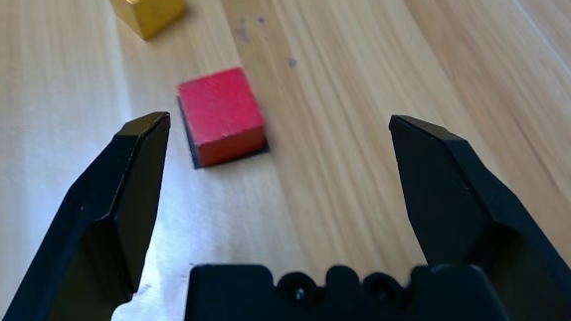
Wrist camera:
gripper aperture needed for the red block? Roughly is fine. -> Approximately 4 centimeters.
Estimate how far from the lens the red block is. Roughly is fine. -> 22 centimeters.
